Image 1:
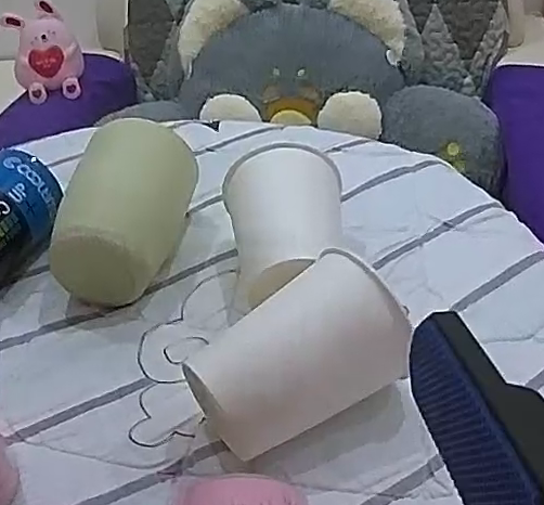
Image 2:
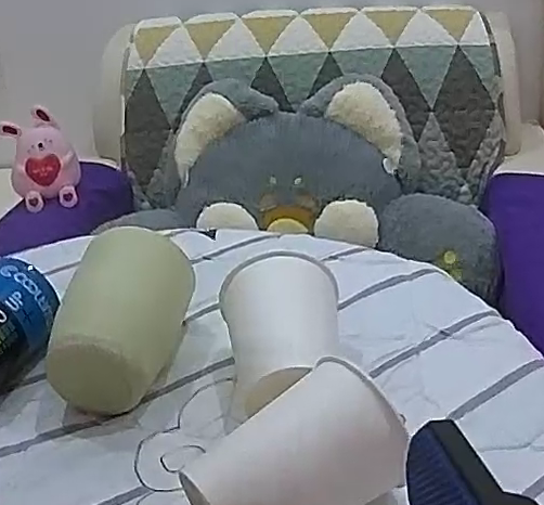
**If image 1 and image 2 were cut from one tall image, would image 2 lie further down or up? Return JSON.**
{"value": "up"}

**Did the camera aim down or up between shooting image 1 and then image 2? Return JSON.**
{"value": "up"}

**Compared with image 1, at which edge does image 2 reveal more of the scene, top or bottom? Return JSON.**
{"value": "top"}

